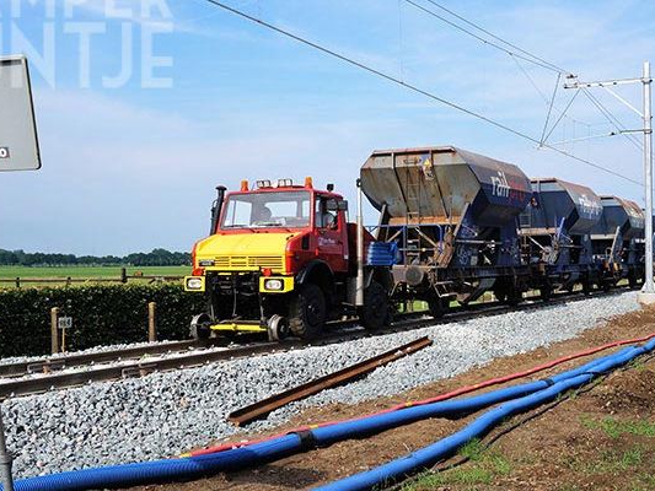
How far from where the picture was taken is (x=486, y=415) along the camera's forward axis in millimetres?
7051

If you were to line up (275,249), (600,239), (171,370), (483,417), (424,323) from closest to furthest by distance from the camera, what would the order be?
(483,417) < (171,370) < (275,249) < (424,323) < (600,239)

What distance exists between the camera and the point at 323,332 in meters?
15.3

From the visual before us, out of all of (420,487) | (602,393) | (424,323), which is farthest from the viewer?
(424,323)

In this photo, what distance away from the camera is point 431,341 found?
13.0 m

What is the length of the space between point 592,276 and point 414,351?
18336mm

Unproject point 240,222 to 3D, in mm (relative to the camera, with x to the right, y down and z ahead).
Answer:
(-1677, -440, 14560)

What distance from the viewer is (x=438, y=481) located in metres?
5.41

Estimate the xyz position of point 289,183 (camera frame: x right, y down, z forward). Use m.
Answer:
(-0.72, -1.19, 14.35)

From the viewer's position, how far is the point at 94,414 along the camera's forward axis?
7.63 meters

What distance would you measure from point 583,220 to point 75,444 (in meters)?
22.0

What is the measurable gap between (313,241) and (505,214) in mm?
7953

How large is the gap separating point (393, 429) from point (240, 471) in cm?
176

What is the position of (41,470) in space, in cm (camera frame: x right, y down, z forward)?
(-222, 175, 596)

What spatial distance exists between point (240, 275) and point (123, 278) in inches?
385

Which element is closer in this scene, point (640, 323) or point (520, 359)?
point (520, 359)

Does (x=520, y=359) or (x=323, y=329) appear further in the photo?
(x=323, y=329)

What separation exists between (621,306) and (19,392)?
1823cm

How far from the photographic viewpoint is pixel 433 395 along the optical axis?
8702 millimetres

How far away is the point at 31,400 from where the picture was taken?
7.84 m

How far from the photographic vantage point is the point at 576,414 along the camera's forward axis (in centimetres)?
778

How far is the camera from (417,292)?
1772cm

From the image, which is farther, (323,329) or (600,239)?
(600,239)
